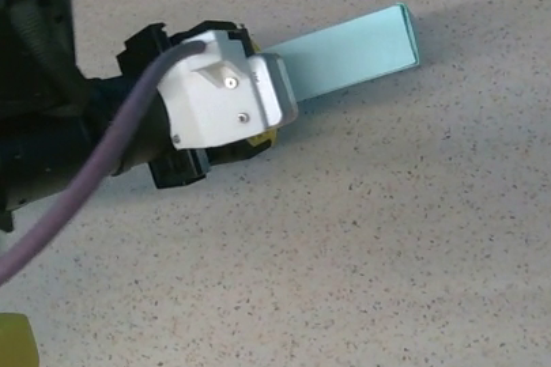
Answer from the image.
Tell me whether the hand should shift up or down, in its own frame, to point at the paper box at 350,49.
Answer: down
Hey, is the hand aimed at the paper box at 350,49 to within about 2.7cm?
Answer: no
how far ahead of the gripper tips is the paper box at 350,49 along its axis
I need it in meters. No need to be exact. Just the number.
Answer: 0.32
